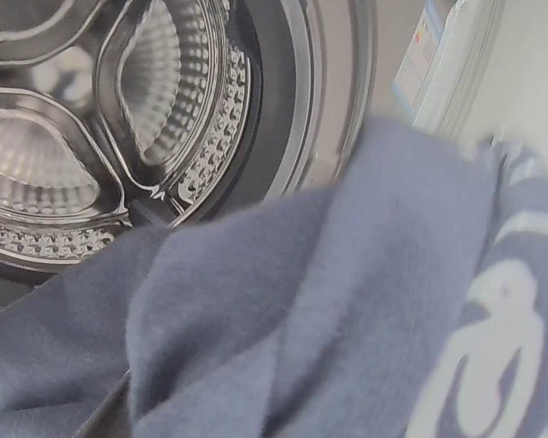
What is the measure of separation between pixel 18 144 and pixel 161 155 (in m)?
0.238

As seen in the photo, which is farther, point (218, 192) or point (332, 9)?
point (218, 192)

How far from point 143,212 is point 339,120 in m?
0.319

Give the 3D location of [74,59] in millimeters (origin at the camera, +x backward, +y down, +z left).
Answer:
(-308, -209, 249)

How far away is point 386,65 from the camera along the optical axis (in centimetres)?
26.6

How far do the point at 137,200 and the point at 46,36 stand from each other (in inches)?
11.61

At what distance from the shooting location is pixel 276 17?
0.185 meters

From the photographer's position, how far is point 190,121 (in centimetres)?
49.2

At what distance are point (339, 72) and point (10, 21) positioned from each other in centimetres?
39.1

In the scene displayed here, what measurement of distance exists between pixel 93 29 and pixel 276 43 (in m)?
0.276

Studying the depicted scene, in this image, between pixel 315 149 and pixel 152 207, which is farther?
pixel 152 207

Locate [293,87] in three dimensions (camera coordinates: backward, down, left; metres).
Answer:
(-0.218, -0.096, -0.018)

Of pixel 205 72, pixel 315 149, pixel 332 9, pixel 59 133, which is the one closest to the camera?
pixel 332 9

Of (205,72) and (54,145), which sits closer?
(54,145)

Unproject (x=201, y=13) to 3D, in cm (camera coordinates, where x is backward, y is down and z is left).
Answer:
(-39.6, -31.0, 9.5)

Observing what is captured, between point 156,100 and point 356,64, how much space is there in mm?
331

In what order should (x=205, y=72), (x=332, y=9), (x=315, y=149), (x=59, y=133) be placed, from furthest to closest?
1. (x=205, y=72)
2. (x=59, y=133)
3. (x=315, y=149)
4. (x=332, y=9)

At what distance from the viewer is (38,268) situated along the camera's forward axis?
0.709 feet

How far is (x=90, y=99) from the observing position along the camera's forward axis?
1.148 ft

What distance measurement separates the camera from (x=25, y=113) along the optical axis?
0.309 m

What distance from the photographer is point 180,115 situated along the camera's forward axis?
0.485 m

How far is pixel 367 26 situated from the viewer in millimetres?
229

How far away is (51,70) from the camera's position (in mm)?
299
